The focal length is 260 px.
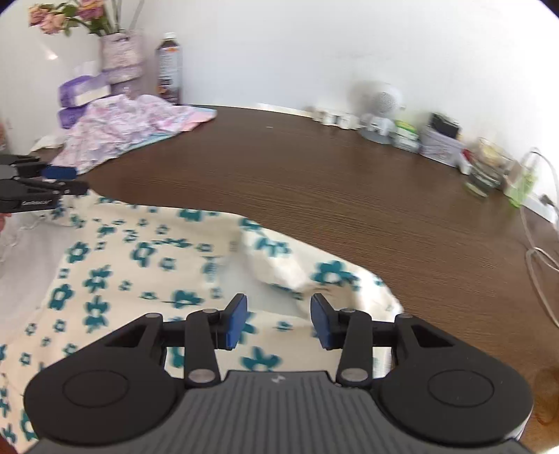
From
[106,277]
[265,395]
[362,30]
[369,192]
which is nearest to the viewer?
[265,395]

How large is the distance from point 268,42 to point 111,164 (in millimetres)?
436

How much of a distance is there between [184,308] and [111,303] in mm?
69

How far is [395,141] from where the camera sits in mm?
509

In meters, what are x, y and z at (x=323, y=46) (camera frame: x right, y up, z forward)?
(0.099, 0.426, 0.469)

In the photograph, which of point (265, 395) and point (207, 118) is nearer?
point (265, 395)

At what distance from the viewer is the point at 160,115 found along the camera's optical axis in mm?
445

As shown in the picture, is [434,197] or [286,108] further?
[286,108]

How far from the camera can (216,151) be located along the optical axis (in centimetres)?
40.8

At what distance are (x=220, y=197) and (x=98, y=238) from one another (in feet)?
0.52

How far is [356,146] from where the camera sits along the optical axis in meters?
0.48

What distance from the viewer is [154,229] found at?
252 millimetres

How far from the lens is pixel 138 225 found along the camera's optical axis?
9.99 inches

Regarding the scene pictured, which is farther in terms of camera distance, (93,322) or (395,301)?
(395,301)

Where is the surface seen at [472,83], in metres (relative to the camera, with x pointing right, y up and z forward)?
(0.457, 0.361, 0.407)

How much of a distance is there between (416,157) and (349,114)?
18.5 centimetres

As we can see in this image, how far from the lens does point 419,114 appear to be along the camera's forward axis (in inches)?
20.17

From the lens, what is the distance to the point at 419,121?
52.2 cm

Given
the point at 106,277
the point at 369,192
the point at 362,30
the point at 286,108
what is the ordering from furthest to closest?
the point at 286,108, the point at 362,30, the point at 369,192, the point at 106,277

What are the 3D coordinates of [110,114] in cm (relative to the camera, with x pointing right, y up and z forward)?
(-34.4, 24.8, 40.6)

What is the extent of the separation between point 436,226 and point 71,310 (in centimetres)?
44.3

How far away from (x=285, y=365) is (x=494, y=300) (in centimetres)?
26.4

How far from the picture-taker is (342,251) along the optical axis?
0.27 meters
